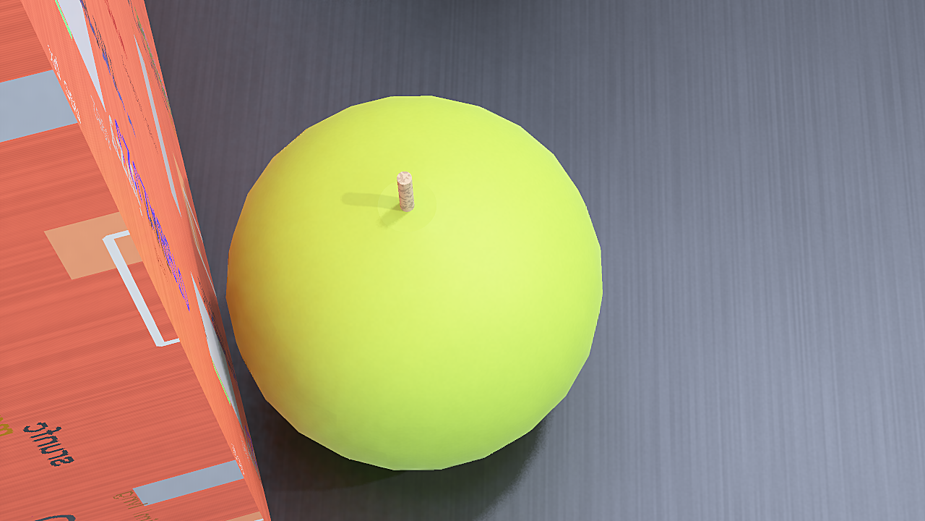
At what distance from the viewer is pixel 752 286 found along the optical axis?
0.343 m

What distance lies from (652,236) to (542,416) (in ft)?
0.212

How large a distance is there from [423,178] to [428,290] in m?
0.020

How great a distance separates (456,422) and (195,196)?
10.0 cm

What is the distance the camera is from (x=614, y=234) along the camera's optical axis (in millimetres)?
348

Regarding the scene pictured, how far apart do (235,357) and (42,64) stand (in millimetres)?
189

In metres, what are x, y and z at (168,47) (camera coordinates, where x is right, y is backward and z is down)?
(-0.067, -0.370, -0.049)

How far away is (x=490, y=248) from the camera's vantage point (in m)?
0.278

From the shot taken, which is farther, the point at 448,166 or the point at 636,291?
the point at 636,291

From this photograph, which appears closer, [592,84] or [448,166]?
[448,166]

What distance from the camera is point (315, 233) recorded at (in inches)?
11.02

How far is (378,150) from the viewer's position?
28.5 cm

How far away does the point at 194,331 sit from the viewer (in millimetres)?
250

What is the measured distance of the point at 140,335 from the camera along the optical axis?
21.2 cm

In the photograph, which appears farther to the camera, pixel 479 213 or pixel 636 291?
pixel 636 291

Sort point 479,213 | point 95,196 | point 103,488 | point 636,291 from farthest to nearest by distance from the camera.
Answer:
point 636,291
point 479,213
point 103,488
point 95,196

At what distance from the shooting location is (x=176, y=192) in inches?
11.83

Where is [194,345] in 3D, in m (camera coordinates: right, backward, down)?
(-0.040, -0.241, 0.013)

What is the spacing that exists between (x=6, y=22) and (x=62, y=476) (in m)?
0.119

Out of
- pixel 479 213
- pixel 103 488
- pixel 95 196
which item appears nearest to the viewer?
pixel 95 196

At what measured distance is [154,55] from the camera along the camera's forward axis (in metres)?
0.354

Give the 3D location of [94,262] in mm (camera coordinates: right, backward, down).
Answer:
(-43, -191, 0)

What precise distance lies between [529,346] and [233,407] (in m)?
0.057
